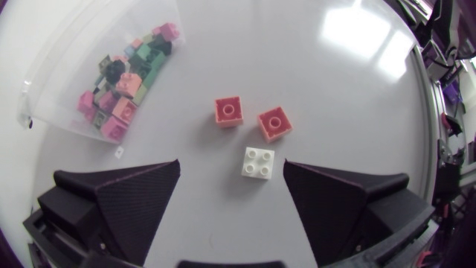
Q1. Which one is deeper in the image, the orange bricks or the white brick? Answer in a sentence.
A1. I think the orange bricks.

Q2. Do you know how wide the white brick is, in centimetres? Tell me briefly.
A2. Approximately 3.1 cm.

